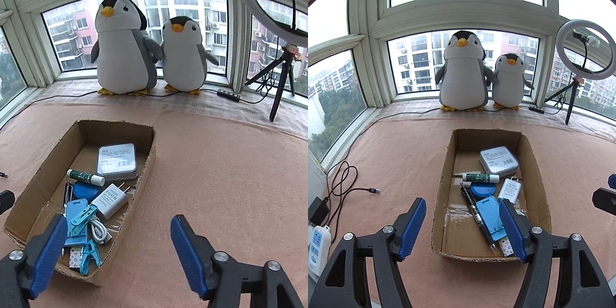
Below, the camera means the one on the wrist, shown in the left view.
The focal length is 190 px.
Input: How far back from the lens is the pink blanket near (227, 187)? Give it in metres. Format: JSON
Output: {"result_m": 0.317}
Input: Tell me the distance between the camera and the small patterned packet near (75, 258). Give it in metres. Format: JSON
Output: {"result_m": 0.224}
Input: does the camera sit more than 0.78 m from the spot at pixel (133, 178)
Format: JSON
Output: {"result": false}
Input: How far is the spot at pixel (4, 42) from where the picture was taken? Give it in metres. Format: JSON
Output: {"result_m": 0.471}
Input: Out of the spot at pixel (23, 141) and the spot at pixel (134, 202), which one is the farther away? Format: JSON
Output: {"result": "spot at pixel (23, 141)"}
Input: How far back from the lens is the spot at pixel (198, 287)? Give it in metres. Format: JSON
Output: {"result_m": 0.065}
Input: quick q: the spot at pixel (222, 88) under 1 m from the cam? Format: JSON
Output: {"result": true}
